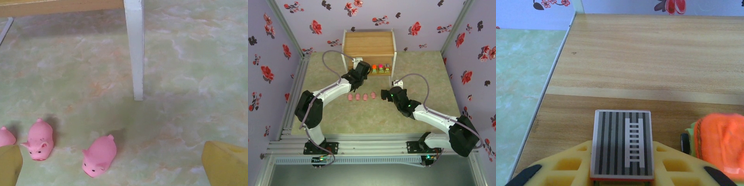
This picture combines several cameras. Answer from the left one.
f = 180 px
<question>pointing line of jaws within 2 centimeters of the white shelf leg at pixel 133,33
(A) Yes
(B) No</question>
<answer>B</answer>
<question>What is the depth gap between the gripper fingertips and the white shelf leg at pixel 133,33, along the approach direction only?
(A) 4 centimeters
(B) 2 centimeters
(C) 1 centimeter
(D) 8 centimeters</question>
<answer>D</answer>
